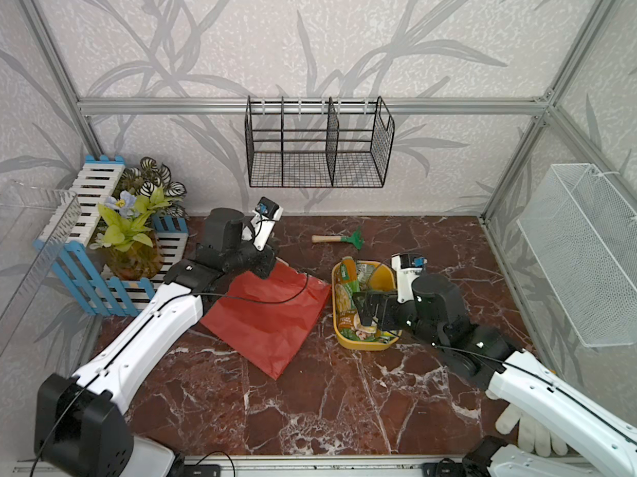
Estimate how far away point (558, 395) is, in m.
0.47
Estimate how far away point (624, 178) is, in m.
0.77
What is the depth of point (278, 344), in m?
0.91
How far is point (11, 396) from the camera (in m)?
0.77
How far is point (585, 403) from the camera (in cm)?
46.3
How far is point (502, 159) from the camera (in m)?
1.12
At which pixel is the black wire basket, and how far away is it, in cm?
(290, 142), 106.2 cm
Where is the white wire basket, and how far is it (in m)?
(622, 289), 0.630 m
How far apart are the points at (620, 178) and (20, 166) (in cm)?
124.9
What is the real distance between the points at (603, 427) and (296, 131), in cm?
88.5
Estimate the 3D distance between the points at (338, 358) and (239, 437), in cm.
28.7
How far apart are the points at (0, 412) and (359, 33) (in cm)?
109.1
